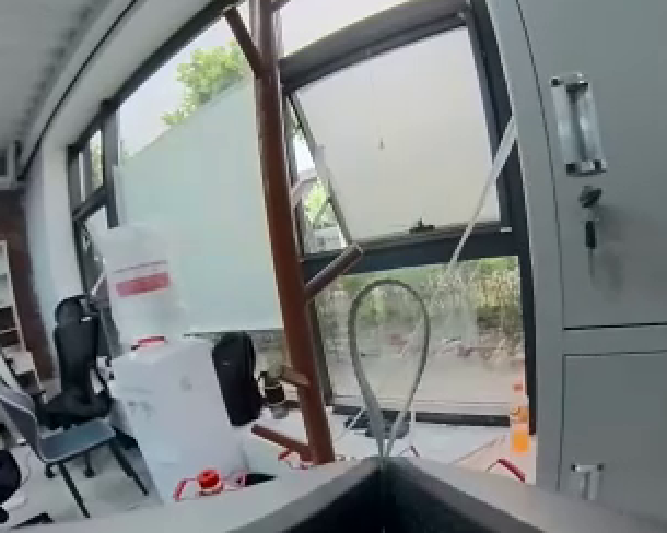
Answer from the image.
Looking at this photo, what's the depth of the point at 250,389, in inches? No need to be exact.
roughly 68 inches
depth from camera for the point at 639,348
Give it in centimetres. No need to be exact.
roughly 28 centimetres
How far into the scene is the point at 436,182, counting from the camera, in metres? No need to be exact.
roughly 1.43 metres
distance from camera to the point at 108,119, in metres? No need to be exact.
roughly 2.57 metres
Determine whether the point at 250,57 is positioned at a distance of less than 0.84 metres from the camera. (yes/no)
yes
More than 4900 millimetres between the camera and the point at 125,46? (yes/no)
no
